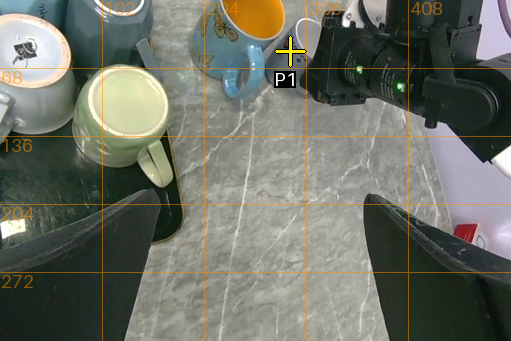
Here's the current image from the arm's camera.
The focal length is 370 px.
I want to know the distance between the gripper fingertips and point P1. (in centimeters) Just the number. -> 35.8
